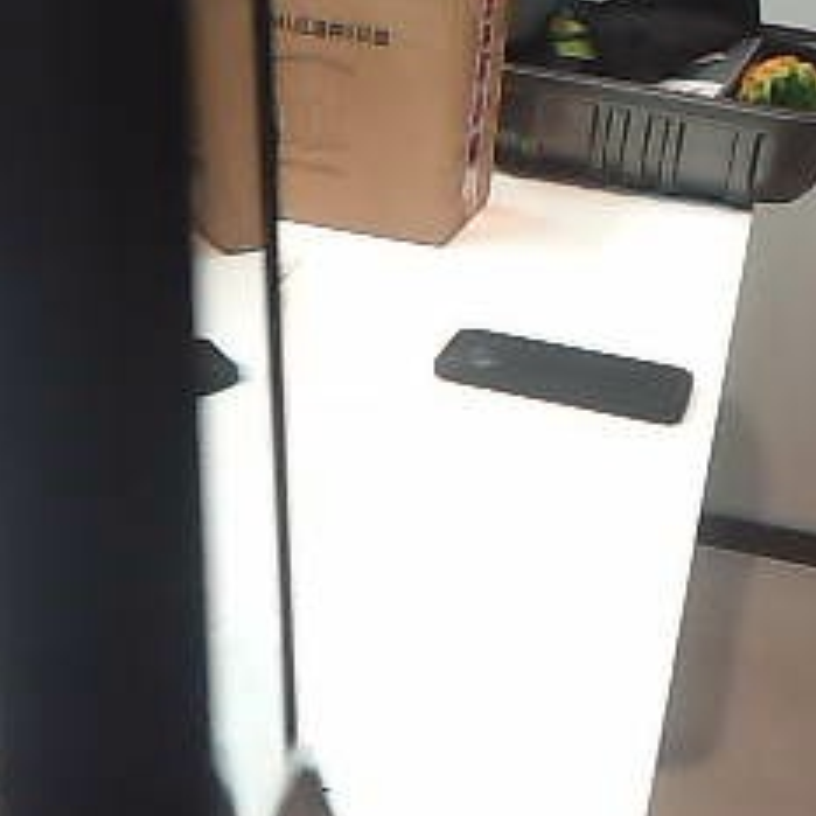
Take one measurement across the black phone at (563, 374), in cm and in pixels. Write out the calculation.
Physical size ≈ 16.6 cm
Edges: (441, 350), (688, 399)
Size in the image = √((688 − 441)² + (399 − 350)²) = 252 px
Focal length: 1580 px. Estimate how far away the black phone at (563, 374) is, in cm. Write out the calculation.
Distance = focal length × physical size ÷ size in the image = 1580 × 16.6 ÷ 252 = 104.1 cm
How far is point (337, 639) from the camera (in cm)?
73.5
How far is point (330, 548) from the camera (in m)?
0.817
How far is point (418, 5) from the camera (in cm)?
128.4
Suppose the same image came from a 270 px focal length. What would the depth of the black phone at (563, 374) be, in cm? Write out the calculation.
Distance = focal length × physical size ÷ size in the image = 270 × 16.6 ÷ 252 = 17.8 cm
